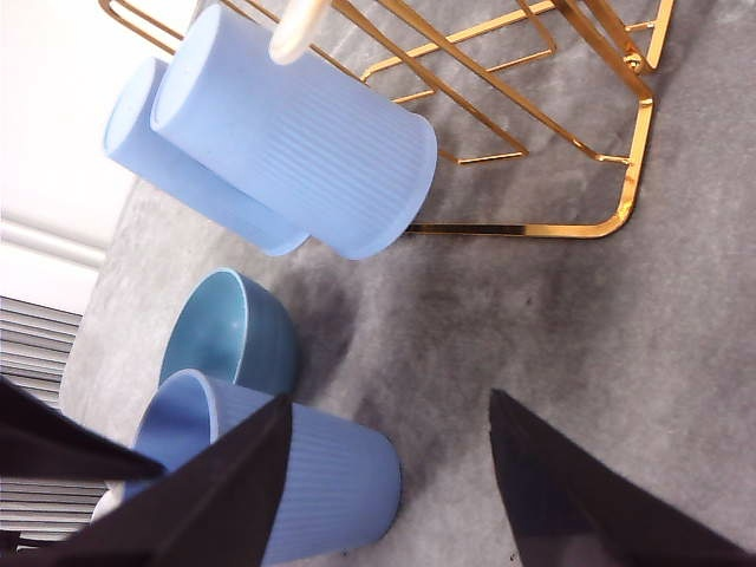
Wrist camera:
- How wide is the cup located at (298, 135) from the gripper's point of view?
[A] 15.6cm [B] 24.2cm [C] 10.0cm [D] 6.5cm
- [D] 6.5cm
- Okay, and how long is the cup located at (298, 135)?
[A] 36.5cm [B] 12.0cm [C] 6.9cm [D] 21.0cm
- [B] 12.0cm
- Give the depth of the cup located at (298, 135) relative to the camera.
[A] 42.0cm [B] 21.4cm
- [B] 21.4cm
